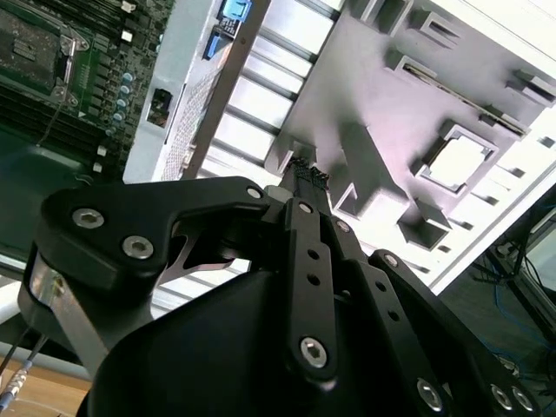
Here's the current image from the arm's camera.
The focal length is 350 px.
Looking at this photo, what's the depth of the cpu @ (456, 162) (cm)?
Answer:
34.6 cm
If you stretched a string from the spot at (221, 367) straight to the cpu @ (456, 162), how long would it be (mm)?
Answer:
351 mm
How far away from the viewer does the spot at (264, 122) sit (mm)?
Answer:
354 mm
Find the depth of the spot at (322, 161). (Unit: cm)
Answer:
36.8 cm
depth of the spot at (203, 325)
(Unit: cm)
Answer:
6.7 cm
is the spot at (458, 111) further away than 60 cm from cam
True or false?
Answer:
false
